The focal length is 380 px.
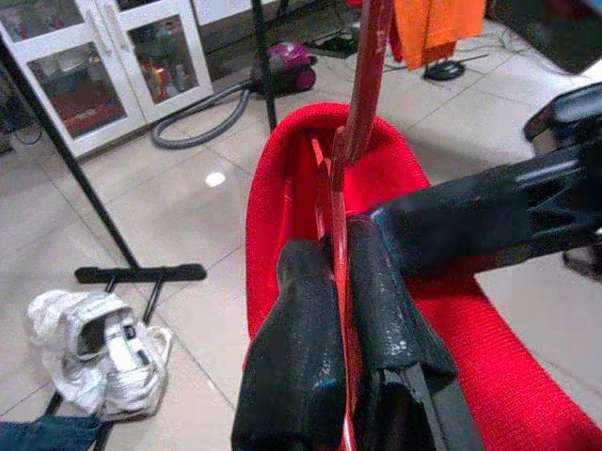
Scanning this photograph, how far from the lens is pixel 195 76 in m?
1.649

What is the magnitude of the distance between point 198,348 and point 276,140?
881mm

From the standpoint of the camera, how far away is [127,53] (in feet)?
4.612

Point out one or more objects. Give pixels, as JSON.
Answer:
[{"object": "red hanger", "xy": [349, 151]}]

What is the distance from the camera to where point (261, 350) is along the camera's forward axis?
6.1 centimetres

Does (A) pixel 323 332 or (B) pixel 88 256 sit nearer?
(A) pixel 323 332

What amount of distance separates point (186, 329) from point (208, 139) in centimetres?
85.3

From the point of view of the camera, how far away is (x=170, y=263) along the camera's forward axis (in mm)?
1109

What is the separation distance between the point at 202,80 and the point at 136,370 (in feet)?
4.232

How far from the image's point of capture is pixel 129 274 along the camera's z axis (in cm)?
106.0

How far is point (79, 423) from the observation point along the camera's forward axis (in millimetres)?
788

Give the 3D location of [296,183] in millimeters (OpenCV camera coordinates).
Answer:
(-2, -16, 142)

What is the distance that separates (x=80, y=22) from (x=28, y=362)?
1080 mm

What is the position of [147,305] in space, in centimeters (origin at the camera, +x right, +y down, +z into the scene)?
(-40.7, 20.8, 100.1)

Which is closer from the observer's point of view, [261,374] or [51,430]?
[261,374]

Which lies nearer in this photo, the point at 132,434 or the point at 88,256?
the point at 132,434

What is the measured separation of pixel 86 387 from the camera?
0.841 meters

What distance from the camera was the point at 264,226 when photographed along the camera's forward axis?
14.6 centimetres
